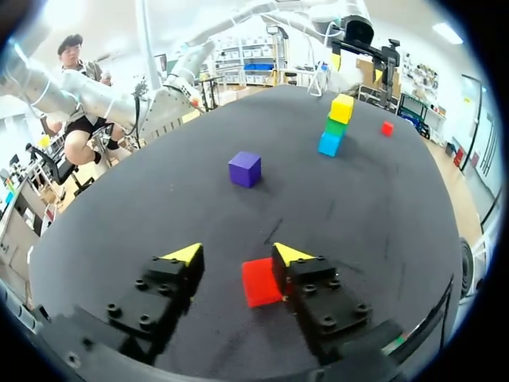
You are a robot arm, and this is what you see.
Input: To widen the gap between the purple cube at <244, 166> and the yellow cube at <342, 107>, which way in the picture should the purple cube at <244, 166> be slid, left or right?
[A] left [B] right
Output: A
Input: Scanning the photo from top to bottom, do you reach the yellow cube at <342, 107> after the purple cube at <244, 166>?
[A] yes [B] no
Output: B
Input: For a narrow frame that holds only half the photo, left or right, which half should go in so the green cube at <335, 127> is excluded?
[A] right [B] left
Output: B
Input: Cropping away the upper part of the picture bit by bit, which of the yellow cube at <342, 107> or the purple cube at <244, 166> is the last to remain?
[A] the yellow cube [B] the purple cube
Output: B
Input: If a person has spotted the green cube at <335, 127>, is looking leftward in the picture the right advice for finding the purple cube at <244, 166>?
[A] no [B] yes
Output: B
